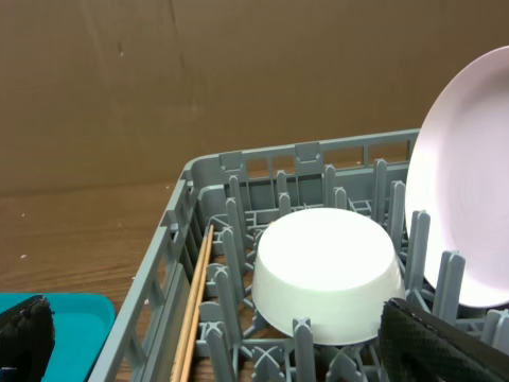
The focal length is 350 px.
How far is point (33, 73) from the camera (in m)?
0.605
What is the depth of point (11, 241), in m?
0.551
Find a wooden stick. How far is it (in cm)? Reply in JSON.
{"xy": [203, 280], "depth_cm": 35.4}
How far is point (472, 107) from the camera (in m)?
0.271
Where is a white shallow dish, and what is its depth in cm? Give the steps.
Position in the image: (484, 165)
Edge pixels: (481, 56), (481, 307)
Span in pixels = 307 - 56 = 251 px
Physical span ≈ 18.0 cm
Distance = focal length × physical span / span in pixels = 350 × 18.0 / 251 = 25.1 cm
